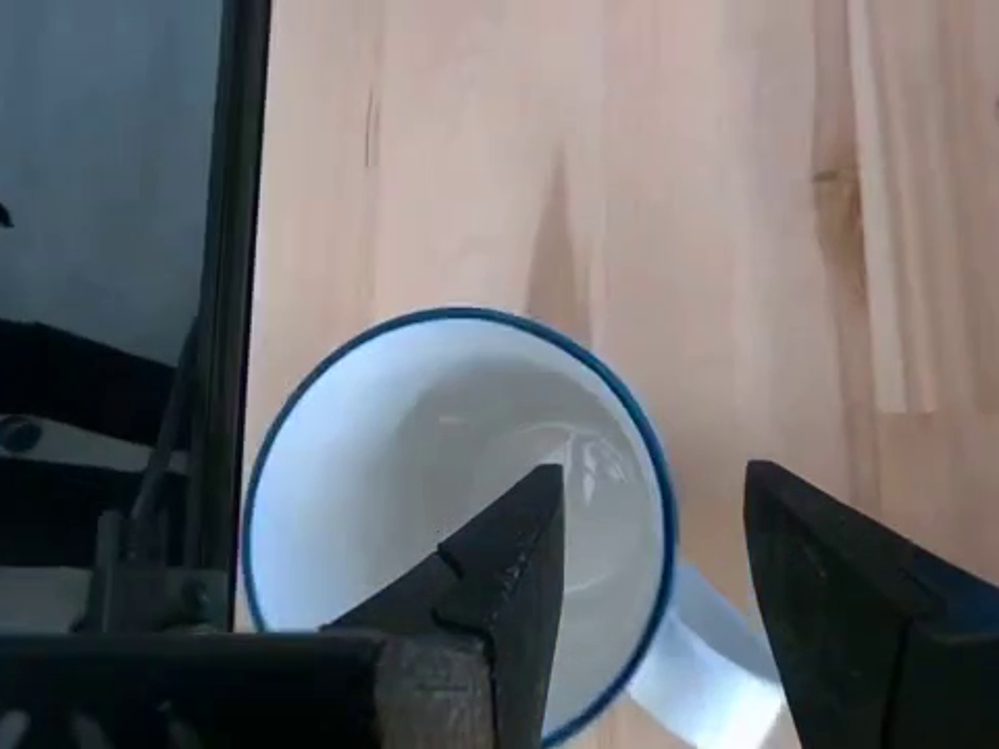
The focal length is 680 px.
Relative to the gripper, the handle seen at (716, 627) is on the right.
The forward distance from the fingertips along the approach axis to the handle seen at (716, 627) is 7 millimetres.
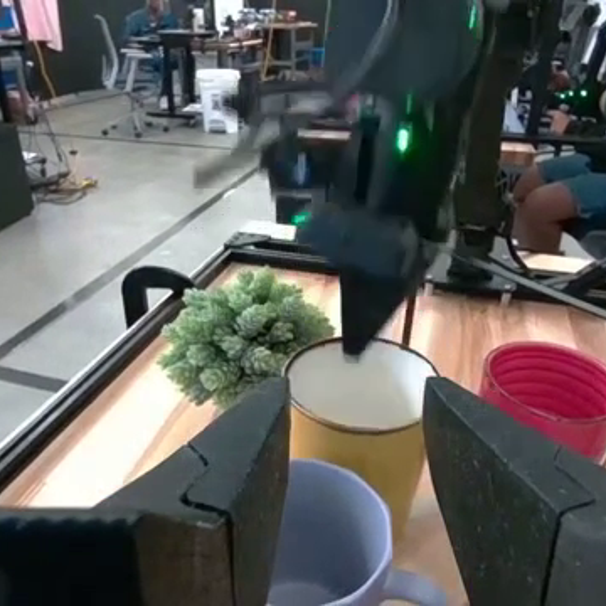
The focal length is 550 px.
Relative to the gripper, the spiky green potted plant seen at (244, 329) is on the left.
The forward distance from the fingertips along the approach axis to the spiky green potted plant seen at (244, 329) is 325 millimetres.
